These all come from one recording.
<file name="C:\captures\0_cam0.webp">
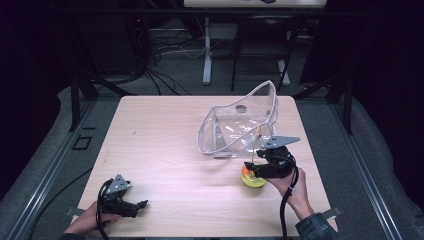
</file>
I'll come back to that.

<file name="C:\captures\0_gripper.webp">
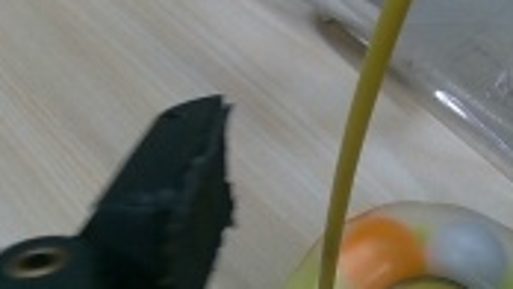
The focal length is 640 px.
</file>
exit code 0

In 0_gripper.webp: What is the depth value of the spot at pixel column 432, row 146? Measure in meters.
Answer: 0.252 m
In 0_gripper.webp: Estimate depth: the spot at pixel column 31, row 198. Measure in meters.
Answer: 0.264 m
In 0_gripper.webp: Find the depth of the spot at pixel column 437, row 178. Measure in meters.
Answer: 0.245 m
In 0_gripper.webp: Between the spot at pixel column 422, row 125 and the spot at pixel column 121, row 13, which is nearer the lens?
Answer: the spot at pixel column 422, row 125
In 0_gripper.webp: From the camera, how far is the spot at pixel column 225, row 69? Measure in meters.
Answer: 0.283 m
